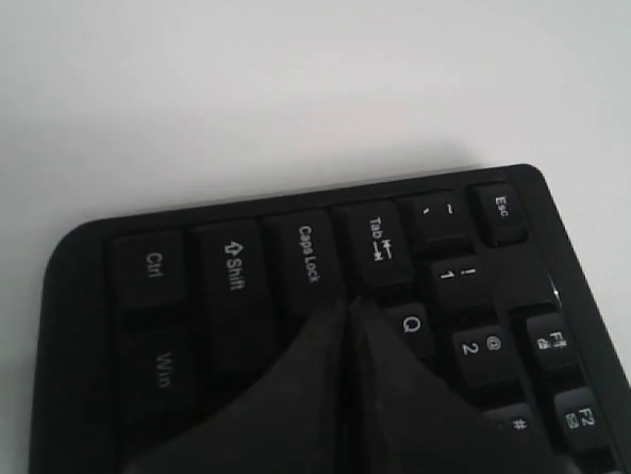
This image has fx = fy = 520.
Question: Say the depth of the keyboard at (171,308).
A: 22.2 cm
B: 7.1 cm
C: 12.5 cm
D: 39.3 cm
Answer: C

Question: Move the jaws to point at the keyboard at (171,308): how far each way?
A: left: 4.1 cm, up: 1.0 cm
B: right: 4.1 cm, up: 1.0 cm
Answer: A

